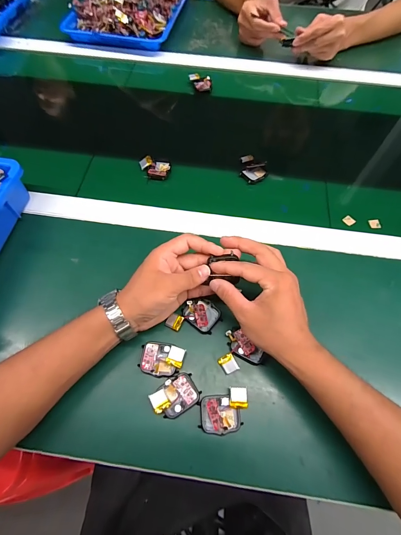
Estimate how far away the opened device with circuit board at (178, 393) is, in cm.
31.8
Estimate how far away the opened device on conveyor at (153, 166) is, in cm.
48.0
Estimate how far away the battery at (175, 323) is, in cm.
35.6
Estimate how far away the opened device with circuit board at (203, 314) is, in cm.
36.1
